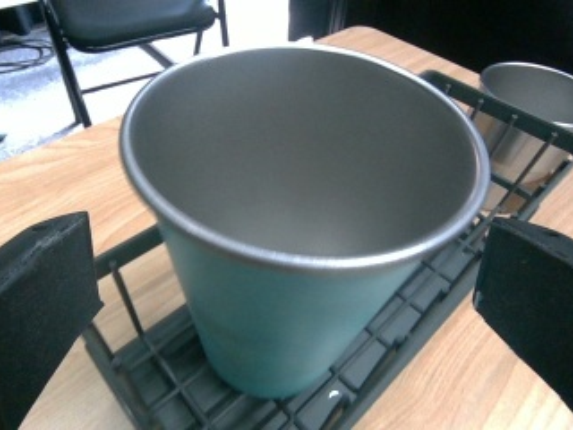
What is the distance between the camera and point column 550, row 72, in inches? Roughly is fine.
12 in.
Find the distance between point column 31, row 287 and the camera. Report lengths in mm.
61 mm.
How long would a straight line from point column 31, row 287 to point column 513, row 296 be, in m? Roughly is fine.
0.09 m.
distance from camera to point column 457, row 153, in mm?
100 mm.
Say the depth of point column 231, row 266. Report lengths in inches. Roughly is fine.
3 in.
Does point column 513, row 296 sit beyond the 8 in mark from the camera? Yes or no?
No.
